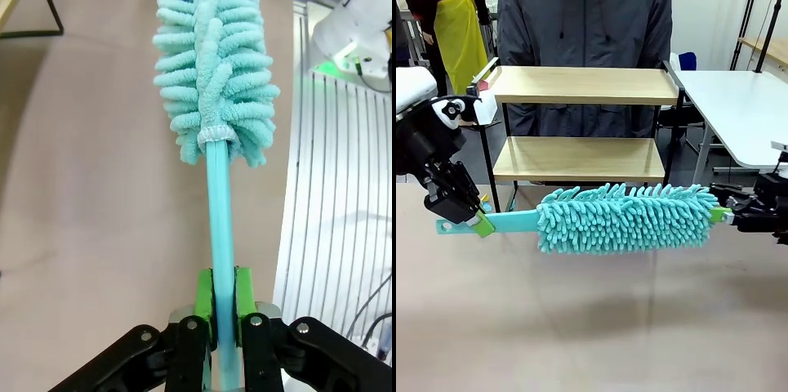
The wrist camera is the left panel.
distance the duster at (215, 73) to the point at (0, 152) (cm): 40.4
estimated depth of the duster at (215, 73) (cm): 12.3
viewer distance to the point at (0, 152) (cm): 38.4
